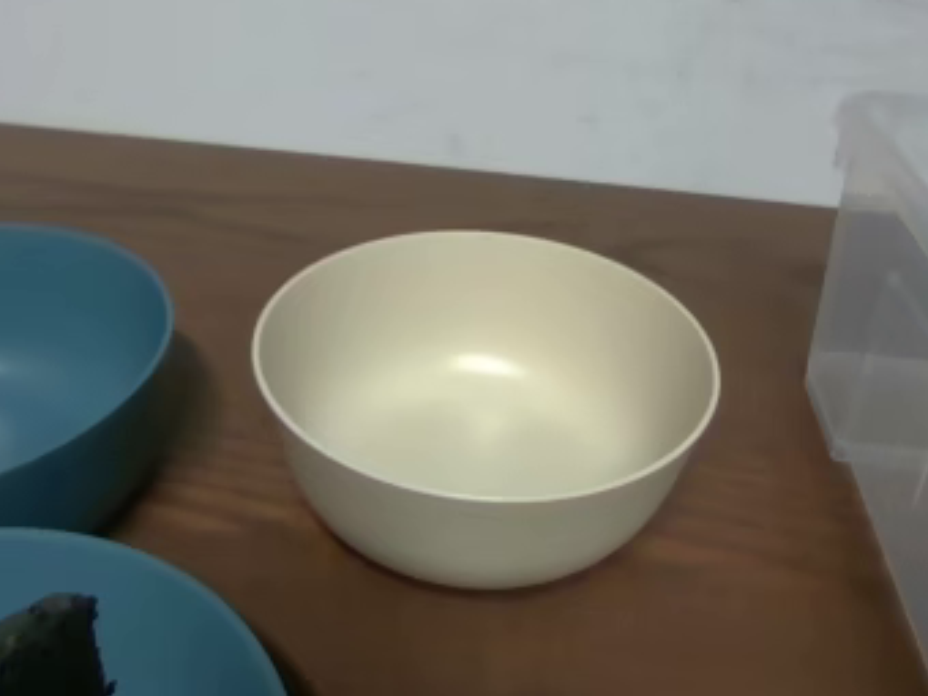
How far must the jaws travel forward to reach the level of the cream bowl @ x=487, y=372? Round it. Approx. 11 inches
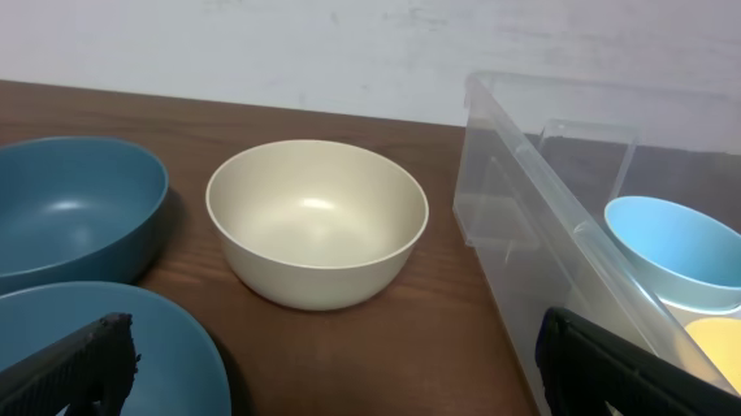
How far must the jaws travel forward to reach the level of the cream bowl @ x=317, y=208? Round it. Approx. 11 inches
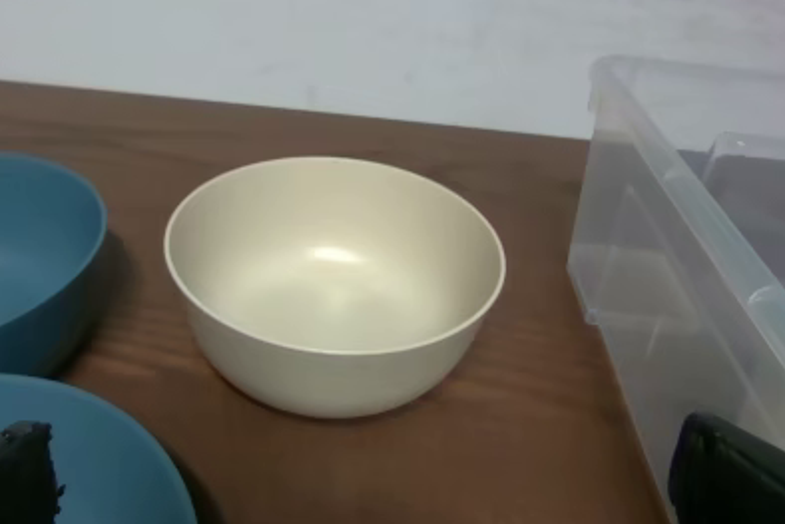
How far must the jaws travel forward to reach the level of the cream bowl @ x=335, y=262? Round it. Approx. 11 inches
